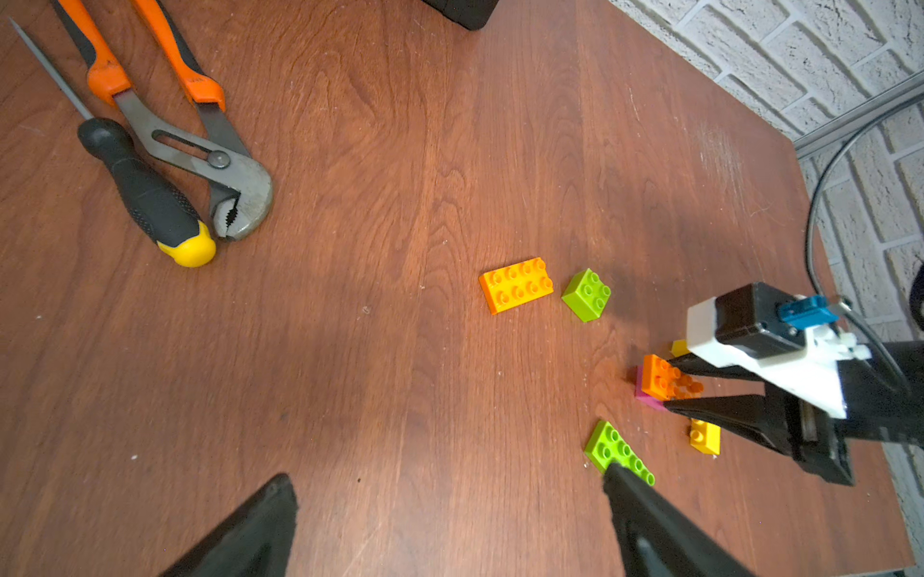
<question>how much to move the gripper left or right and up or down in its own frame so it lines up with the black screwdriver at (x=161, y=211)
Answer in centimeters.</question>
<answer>Move 15.6 centimeters left and 4.9 centimeters up.</answer>
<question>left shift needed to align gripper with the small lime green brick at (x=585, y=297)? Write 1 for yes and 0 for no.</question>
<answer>0</answer>
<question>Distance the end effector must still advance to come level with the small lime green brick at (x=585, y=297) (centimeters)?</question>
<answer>Approx. 19.6 centimeters.</answer>
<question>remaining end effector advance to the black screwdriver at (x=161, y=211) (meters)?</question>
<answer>0.111 meters or so.</answer>
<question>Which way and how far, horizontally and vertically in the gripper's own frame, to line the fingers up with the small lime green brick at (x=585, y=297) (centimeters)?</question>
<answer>Shift 11.7 centimeters right and 4.3 centimeters down.</answer>
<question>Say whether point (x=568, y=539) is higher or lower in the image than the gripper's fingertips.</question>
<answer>In the image, point (x=568, y=539) appears lower than the gripper's fingertips.</answer>
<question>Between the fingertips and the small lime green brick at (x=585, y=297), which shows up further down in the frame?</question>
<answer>In the frame, the fingertips appear further down.</answer>
